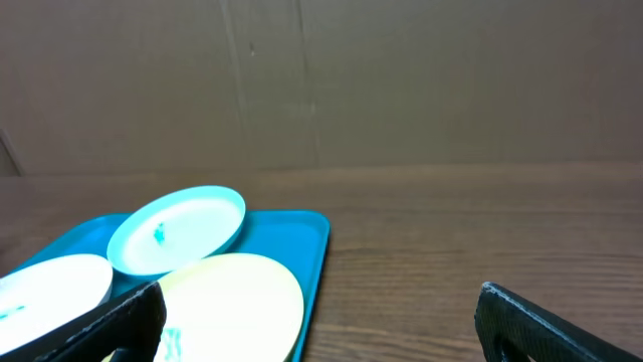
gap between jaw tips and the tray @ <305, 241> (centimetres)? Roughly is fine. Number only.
33
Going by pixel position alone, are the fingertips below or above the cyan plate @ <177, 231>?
below
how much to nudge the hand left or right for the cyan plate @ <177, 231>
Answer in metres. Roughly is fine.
left 0.21
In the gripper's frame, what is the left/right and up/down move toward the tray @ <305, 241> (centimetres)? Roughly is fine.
left 2 and down 18
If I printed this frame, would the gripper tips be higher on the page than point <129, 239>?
no
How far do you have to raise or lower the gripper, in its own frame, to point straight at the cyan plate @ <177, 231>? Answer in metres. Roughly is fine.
down 0.20
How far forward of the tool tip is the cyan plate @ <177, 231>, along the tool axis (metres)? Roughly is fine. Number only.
0.33
